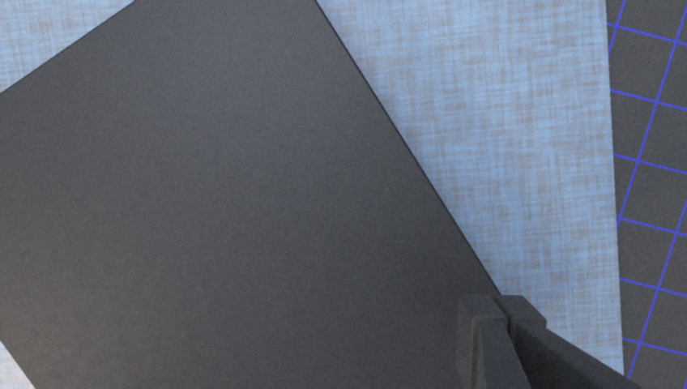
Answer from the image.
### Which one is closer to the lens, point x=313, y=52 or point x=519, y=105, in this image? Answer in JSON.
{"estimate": "point x=313, y=52"}

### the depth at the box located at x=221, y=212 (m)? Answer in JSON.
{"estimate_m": 0.204}

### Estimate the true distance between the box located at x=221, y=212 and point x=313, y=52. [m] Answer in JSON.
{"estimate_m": 0.067}

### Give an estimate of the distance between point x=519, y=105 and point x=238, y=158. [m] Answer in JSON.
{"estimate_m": 0.116}

